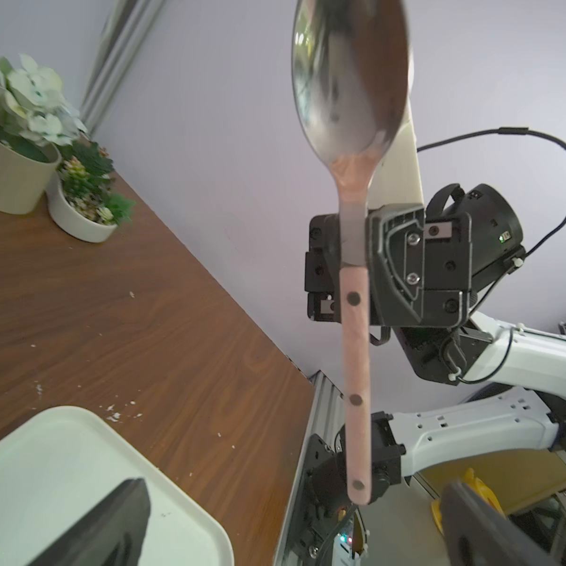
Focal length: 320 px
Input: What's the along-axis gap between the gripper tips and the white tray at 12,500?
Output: Around 3.7 inches forward.
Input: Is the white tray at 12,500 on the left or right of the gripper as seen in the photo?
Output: left
